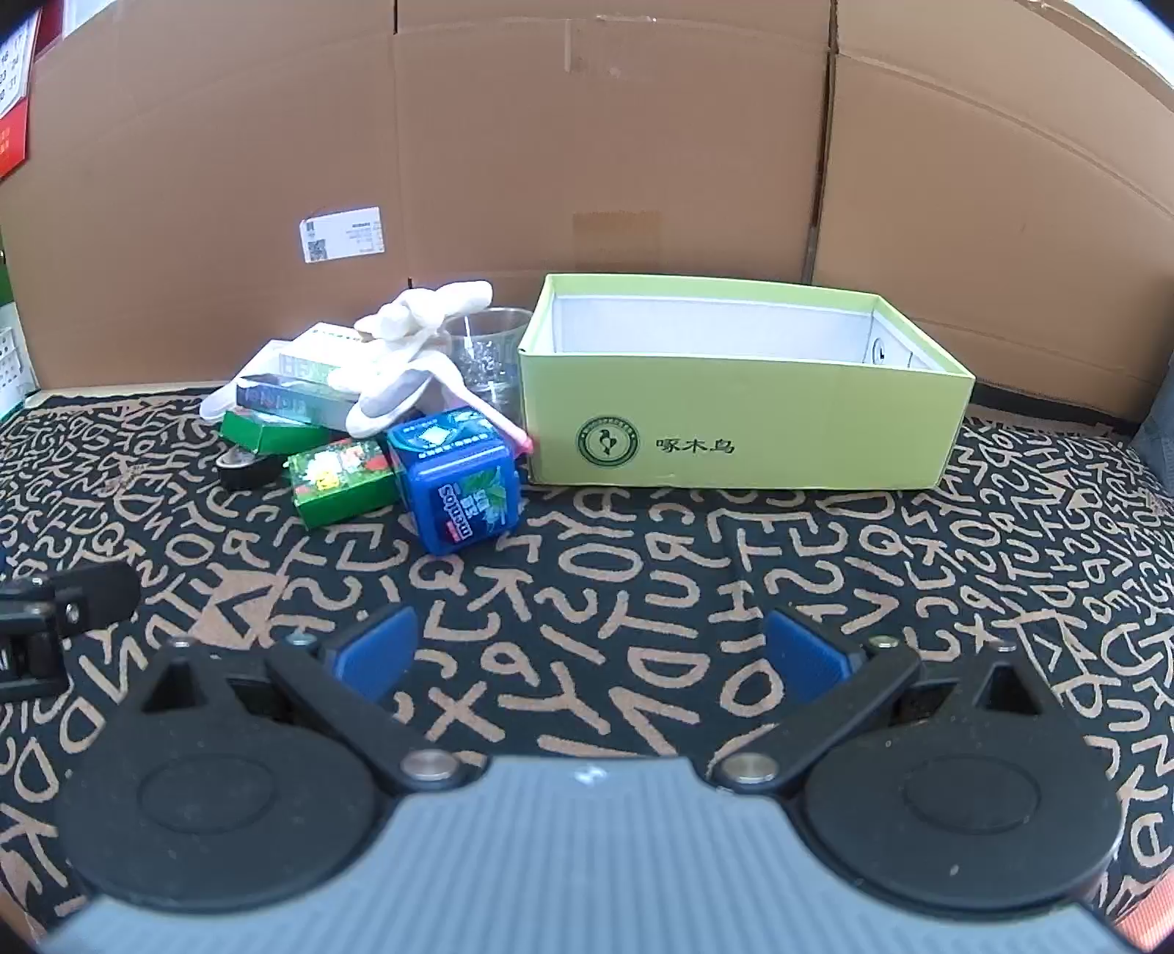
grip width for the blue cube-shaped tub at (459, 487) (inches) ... 2.4
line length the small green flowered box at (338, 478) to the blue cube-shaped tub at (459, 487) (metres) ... 0.094
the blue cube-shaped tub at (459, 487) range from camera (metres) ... 0.263
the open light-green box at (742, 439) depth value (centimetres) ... 30.9
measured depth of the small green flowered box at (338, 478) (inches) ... 11.9
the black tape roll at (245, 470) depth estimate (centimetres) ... 31.4
